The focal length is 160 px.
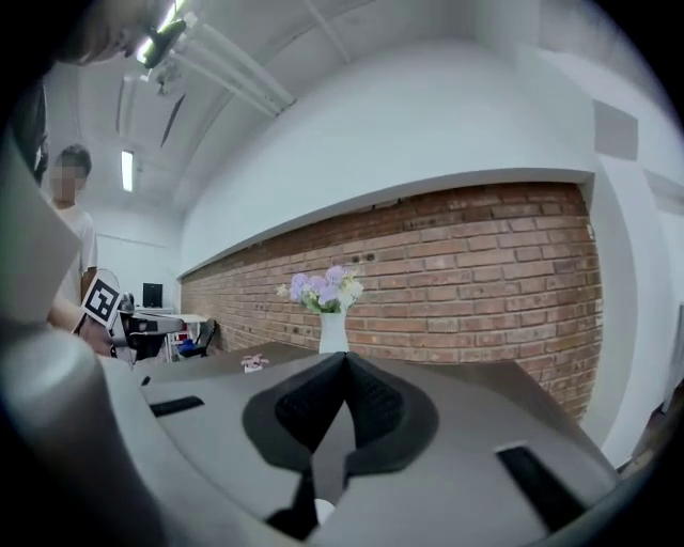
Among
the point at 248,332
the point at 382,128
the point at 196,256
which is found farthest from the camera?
the point at 196,256

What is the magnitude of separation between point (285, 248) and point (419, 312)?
82.3 centimetres

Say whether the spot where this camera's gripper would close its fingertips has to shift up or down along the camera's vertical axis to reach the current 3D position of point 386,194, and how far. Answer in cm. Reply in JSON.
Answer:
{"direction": "up", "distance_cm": 36.9}

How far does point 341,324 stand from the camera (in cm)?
42.6

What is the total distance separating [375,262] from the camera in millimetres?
685

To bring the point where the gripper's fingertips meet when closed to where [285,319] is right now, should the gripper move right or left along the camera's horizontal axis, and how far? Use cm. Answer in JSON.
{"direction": "left", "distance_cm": 35.0}

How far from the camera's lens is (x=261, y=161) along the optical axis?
1.049 metres

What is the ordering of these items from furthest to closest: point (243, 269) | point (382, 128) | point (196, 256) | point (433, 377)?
point (196, 256) → point (243, 269) → point (382, 128) → point (433, 377)

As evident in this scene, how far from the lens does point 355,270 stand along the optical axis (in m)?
0.726

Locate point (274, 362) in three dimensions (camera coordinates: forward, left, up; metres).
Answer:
(0.598, 0.303, -0.370)

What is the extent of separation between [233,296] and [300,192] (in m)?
1.100

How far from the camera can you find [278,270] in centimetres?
98.1

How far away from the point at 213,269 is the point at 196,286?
2.922 feet

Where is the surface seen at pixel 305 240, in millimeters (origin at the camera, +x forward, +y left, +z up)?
(893, 234, 193)

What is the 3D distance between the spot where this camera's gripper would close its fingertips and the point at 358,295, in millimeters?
323

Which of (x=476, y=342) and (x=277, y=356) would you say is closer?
(x=476, y=342)

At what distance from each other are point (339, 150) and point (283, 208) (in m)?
0.419

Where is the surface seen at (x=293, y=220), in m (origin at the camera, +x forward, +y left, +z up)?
(0.787, 0.273, 0.280)

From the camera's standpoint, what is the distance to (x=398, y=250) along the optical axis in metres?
0.644

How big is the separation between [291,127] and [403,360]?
161.7 cm

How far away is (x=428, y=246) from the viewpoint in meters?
0.588

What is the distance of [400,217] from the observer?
0.650 metres

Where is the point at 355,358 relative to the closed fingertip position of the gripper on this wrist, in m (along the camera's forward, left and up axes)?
(0.001, -0.013, -0.007)

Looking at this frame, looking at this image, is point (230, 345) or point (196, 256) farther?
point (196, 256)

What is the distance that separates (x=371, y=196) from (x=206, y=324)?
79.97 inches

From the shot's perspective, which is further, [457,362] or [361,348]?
[361,348]

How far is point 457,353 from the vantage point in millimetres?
489
